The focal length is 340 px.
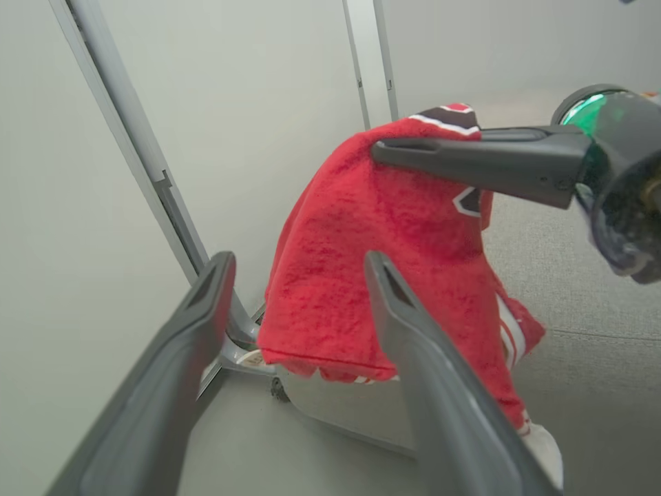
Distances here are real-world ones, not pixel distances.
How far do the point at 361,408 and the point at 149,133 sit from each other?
1.933ft

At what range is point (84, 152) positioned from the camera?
494 mm

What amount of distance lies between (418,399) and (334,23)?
4.927 feet

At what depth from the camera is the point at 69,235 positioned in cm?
47.9

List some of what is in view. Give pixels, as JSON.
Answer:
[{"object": "jersey", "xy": [351, 276]}]

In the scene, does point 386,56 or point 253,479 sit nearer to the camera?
point 253,479

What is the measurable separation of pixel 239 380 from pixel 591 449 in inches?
26.93

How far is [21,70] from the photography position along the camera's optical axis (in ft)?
1.354

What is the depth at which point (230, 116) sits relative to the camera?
78.4cm

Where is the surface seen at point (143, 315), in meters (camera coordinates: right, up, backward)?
(-0.340, -0.124, -0.594)

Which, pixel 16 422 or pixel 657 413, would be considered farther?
pixel 16 422

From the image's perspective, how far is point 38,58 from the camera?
16.93 inches

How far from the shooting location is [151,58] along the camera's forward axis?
0.591 meters

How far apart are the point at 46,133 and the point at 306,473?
68.6 cm

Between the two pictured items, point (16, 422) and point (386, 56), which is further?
point (386, 56)

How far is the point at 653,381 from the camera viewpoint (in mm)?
289

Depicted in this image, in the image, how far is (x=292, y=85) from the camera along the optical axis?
1.018 m

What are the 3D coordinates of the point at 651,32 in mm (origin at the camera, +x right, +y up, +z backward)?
(1016, 681, -1036)
